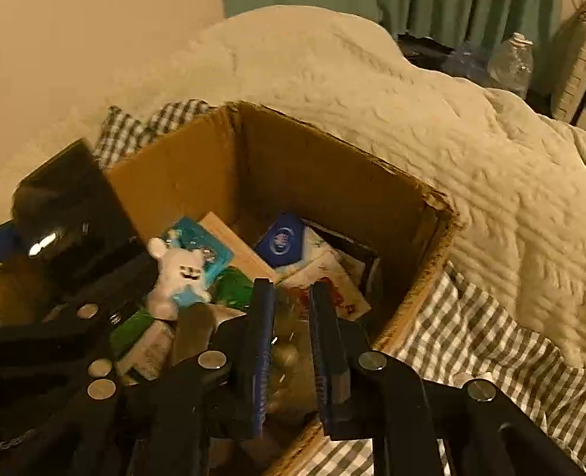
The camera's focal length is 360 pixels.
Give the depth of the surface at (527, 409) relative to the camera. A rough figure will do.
31 cm

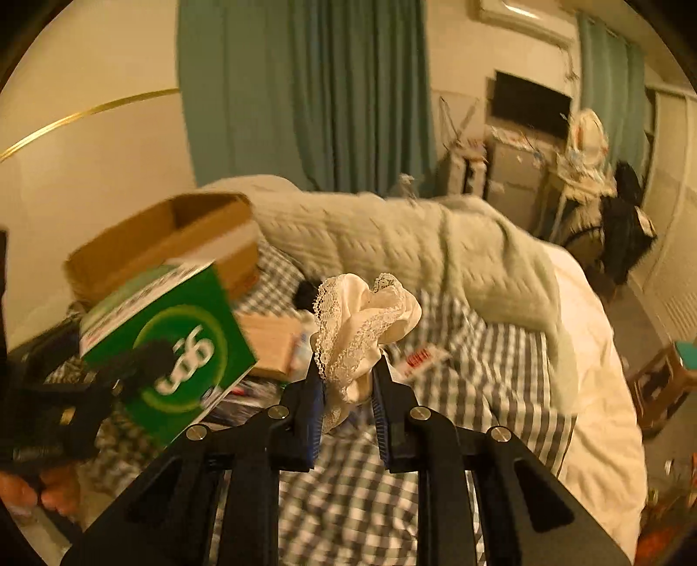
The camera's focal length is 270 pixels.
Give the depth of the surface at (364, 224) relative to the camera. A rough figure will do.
47 cm

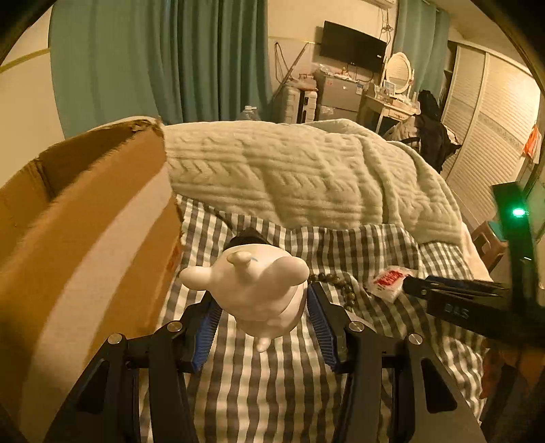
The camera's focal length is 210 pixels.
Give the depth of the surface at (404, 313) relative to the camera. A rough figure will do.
19 cm

